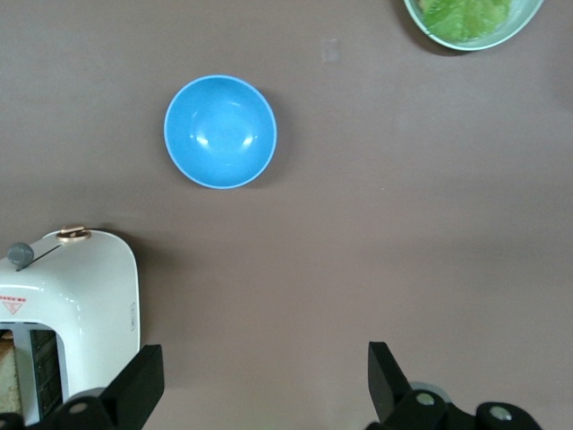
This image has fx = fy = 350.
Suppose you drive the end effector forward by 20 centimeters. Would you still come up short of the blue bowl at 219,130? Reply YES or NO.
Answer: YES
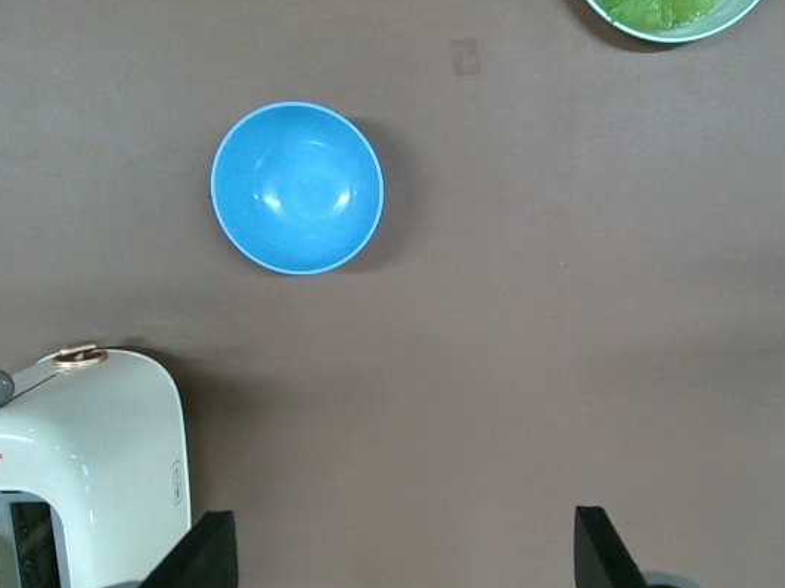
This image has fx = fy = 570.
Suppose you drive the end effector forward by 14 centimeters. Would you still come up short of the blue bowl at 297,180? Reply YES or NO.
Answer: YES
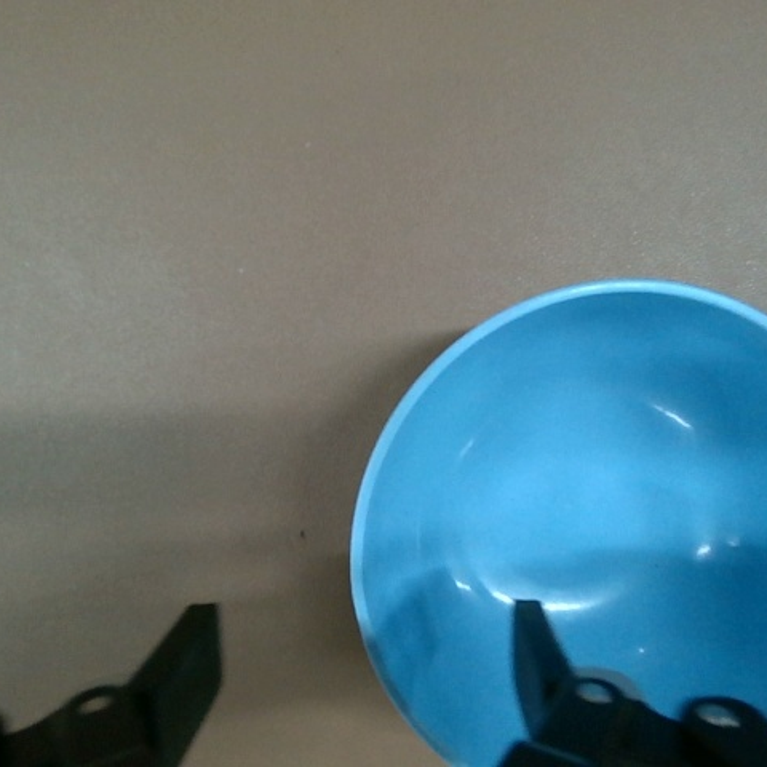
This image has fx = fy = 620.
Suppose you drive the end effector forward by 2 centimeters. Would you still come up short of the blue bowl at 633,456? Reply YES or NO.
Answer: YES
